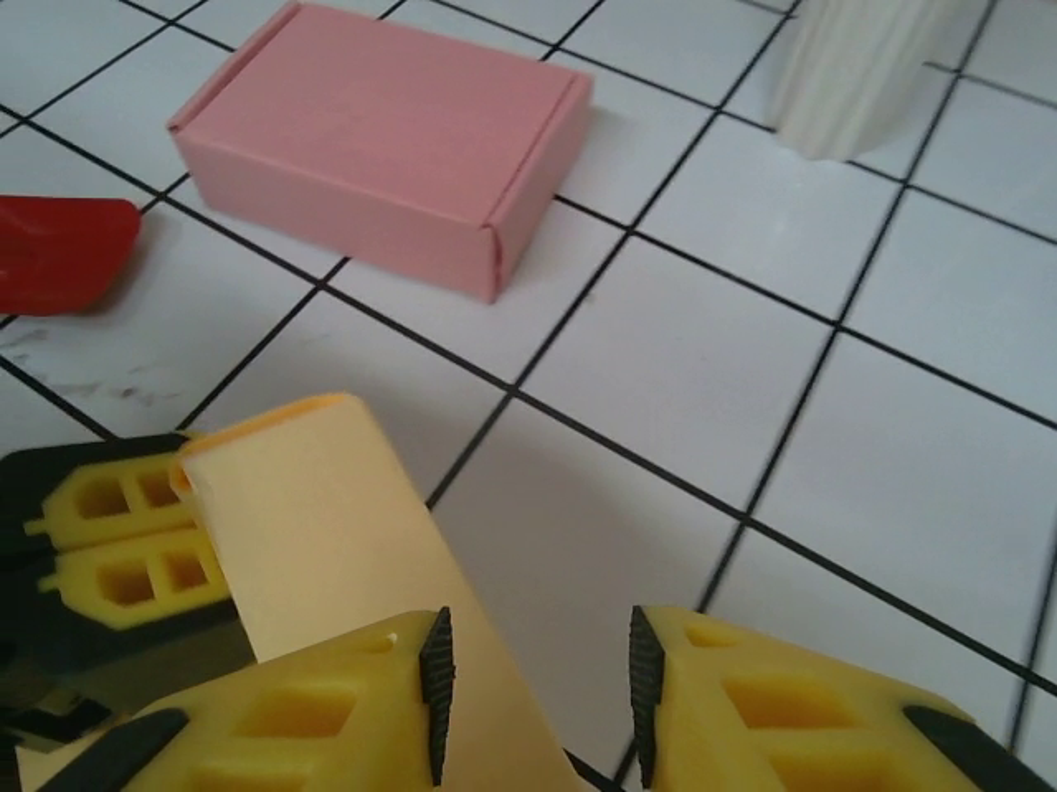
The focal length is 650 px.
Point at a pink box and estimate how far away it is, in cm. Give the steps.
Position in the image: (408, 149)
Edge pixels: (209, 81), (553, 193)
Size in the image = √((553 − 209)² + (193 − 81)²) = 362 px
Physical size ≈ 15.8 cm
Depth = focal length × physical size ÷ size in the image = 650 × 15.8 ÷ 362 = 28.4 cm
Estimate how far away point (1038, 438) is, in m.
0.251
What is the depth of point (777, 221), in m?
0.304
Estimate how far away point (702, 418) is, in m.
0.254
